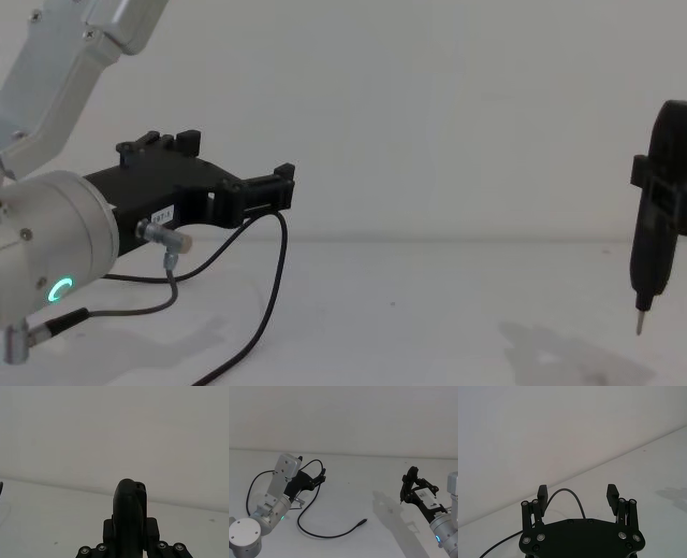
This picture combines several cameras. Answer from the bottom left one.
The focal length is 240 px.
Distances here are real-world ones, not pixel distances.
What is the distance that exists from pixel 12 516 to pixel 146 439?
27.6cm

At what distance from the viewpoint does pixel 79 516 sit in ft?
1.395

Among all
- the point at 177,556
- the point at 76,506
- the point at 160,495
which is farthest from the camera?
the point at 160,495

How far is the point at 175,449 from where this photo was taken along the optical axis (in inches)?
17.69

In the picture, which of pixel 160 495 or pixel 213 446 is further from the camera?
pixel 160 495

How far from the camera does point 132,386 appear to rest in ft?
1.390

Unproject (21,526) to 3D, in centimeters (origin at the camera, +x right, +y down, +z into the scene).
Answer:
(-14.9, 8.8, 39.1)

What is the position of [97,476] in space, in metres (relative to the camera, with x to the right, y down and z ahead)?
(-0.037, 0.010, 0.526)

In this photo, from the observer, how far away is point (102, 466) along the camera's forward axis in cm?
51.1

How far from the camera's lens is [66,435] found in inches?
19.90

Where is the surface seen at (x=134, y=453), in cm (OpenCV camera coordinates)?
(4.0, -3.6, 47.7)

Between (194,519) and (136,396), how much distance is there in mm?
238

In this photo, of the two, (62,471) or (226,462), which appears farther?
(62,471)

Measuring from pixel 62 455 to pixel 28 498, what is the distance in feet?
0.389

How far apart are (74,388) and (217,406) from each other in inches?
10.10

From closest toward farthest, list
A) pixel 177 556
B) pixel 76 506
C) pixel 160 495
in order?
pixel 177 556
pixel 76 506
pixel 160 495

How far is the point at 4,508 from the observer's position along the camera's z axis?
0.438 m

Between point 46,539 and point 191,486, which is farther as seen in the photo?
point 191,486

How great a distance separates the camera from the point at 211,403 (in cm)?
39.7

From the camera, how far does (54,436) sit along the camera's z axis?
1.689ft

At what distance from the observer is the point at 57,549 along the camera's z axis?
0.349 metres

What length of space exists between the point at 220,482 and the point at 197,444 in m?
0.088

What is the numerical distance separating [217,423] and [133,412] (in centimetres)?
14.7
